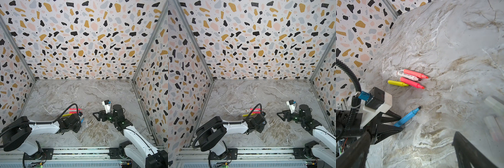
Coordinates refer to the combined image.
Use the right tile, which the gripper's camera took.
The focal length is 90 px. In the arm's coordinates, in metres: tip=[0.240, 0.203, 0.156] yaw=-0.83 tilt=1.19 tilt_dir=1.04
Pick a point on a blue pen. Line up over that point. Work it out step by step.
Blue pen: pixel (407, 116)
Spot straight below the gripper: (453, 145)
Offset right in the image ≈ -0.106 m
Offset up in the image ≈ 0.070 m
Image right, in the arm's axes = (cos(yaw), sin(yaw)) = (cos(-0.83), sin(-0.83)) = (0.675, -0.738)
Image up, in the arm's axes = (-sin(yaw), cos(yaw)) = (0.738, 0.675)
Move = offset right × image right + offset up × image up = -0.106 × (0.675, -0.738) + 0.070 × (0.738, 0.675) = (-0.020, 0.125) m
Goal = tip + move = (0.240, 0.203) + (-0.020, 0.125) = (0.220, 0.328) m
Length of the move = √((-0.020)² + 0.125²) = 0.127 m
Already lined up (within 0.02 m)? 0.127 ≥ 0.02, so no
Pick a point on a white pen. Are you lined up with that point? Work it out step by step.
White pen: pixel (407, 75)
Spot straight below the gripper: (453, 145)
Offset right in the image ≈ -0.103 m
Offset up in the image ≈ 0.204 m
Image right, in the arm's axes = (cos(yaw), sin(yaw)) = (cos(-0.83), sin(-0.83)) = (0.675, -0.738)
Image up, in the arm's axes = (-sin(yaw), cos(yaw)) = (0.738, 0.675)
Move = offset right × image right + offset up × image up = -0.103 × (0.675, -0.738) + 0.204 × (0.738, 0.675) = (0.081, 0.214) m
Goal = tip + move = (0.240, 0.203) + (0.081, 0.214) = (0.321, 0.417) m
Length of the move = √(0.081² + 0.214²) = 0.229 m
Lined up (within 0.02 m)? 0.229 ≥ 0.02, so no
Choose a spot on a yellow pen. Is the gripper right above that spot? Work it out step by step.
Yellow pen: pixel (396, 83)
Spot straight below the gripper: (453, 145)
Offset right in the image ≈ -0.160 m
Offset up in the image ≈ 0.199 m
Image right, in the arm's axes = (cos(yaw), sin(yaw)) = (cos(-0.83), sin(-0.83)) = (0.675, -0.738)
Image up, in the arm's axes = (-sin(yaw), cos(yaw)) = (0.738, 0.675)
Move = offset right × image right + offset up × image up = -0.160 × (0.675, -0.738) + 0.199 × (0.738, 0.675) = (0.039, 0.252) m
Goal = tip + move = (0.240, 0.203) + (0.039, 0.252) = (0.279, 0.455) m
Length of the move = √(0.039² + 0.252²) = 0.255 m
Lined up (within 0.02 m)? 0.255 ≥ 0.02, so no
